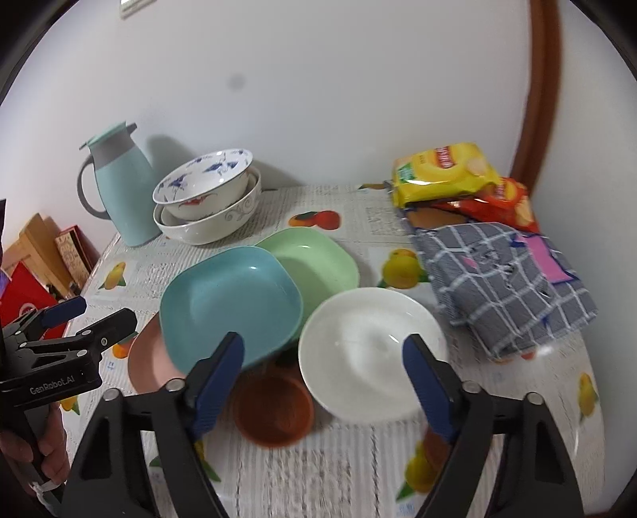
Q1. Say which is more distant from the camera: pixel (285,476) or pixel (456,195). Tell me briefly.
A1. Pixel (456,195) is deeper.

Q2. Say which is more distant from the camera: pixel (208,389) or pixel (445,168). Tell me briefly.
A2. Pixel (445,168) is deeper.

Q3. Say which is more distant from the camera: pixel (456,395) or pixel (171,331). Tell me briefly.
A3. Pixel (171,331) is deeper.

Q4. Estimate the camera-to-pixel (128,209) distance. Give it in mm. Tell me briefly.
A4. It's 333 millimetres away.

